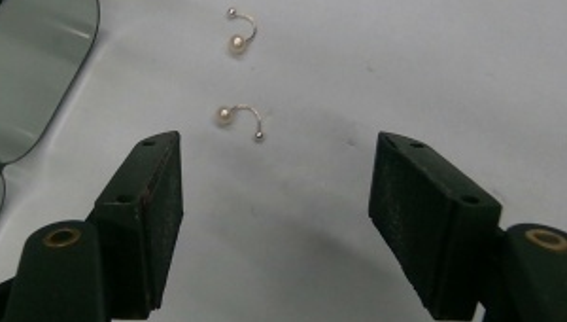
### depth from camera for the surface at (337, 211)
Its depth is about 12.7cm.

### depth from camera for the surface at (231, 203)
Its depth is about 12.5cm.

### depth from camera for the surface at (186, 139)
Its depth is about 12.8cm.

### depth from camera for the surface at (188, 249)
Its depth is about 12.1cm.

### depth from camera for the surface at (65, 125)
Its depth is about 12.5cm.

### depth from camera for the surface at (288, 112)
Its depth is about 13.3cm.

